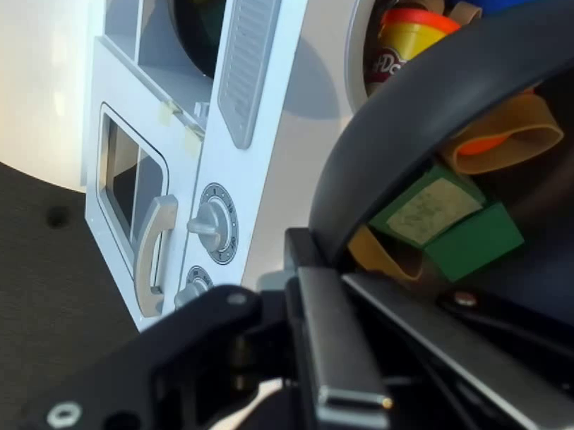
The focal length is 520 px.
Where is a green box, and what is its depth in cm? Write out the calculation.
Pixel: (483, 237)
Opposite edges: (436, 264), (512, 221)
Size in the image = √((512 − 436)² + (264 − 221)²) = 87 px
True size ≈ 2.9 cm
Distance from the camera = focal length × true size / size in the image = 520 × 2.9 / 87 = 17.3 cm
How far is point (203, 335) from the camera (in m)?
0.101
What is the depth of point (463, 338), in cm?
9.7
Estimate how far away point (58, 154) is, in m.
0.717
